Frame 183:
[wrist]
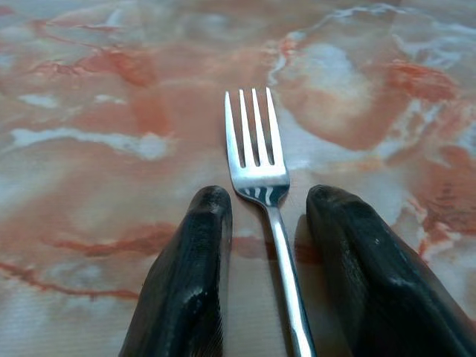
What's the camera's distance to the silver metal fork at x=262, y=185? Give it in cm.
11.5 cm
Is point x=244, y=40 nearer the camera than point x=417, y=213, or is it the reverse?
Point x=417, y=213
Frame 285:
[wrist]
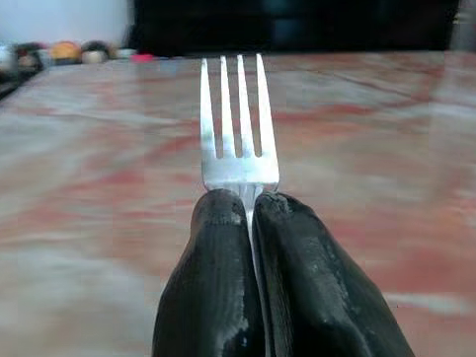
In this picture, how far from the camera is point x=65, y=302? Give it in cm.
21.8 cm
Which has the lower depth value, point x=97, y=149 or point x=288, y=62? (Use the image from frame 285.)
Point x=97, y=149
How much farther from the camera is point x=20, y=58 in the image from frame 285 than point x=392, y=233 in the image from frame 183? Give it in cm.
123.4 cm
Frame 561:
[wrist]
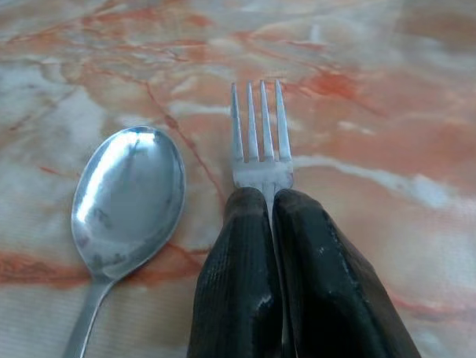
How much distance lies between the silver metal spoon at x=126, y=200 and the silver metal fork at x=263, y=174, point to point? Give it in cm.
5.5 cm
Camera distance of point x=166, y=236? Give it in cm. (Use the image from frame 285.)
27.5 cm
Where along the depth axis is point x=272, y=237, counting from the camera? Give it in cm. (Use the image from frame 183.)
10.3 cm
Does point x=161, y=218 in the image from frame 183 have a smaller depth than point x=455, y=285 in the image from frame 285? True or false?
True
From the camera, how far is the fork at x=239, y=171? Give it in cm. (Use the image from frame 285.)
11.6 cm
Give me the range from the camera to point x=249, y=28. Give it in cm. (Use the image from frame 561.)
22.8 cm
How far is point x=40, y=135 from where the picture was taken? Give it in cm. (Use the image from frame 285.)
45.0 cm
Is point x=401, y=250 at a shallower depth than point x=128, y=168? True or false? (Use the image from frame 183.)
True
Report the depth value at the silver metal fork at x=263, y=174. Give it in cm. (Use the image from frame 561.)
13.1 cm
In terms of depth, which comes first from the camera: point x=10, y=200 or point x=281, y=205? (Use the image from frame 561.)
Point x=281, y=205
